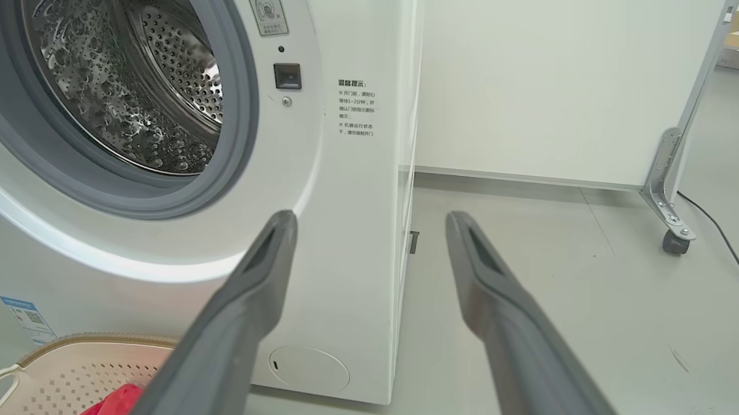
pixel <661, 26> behind the basket at <37, 389> (depth) ... 29.5cm
front-most of pixel <98, 236>, pixel <595, 18> ... Pixel <98, 236>
pixel <57, 129> depth ... 42.1cm
pixel <451, 83> depth value ... 86.0cm
pixel <457, 59> z-depth ... 82.6cm
